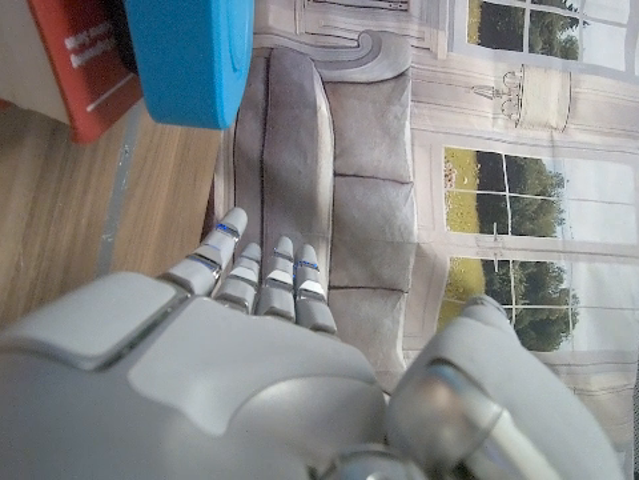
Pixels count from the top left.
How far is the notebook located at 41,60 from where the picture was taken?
~11.5 cm

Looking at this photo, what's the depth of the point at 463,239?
~53.6 cm

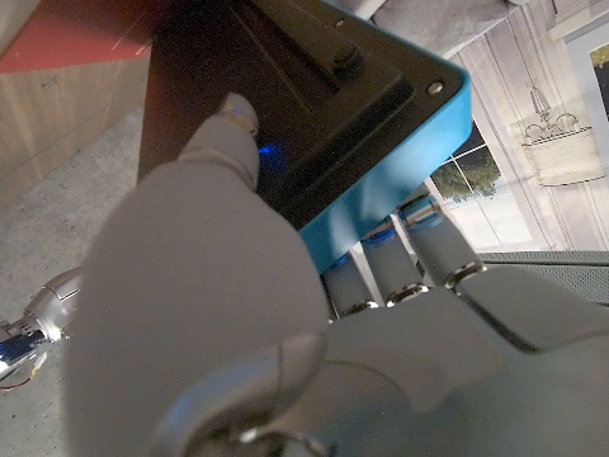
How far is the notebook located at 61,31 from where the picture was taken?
~24.3 cm

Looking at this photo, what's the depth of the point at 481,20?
~47.6 cm

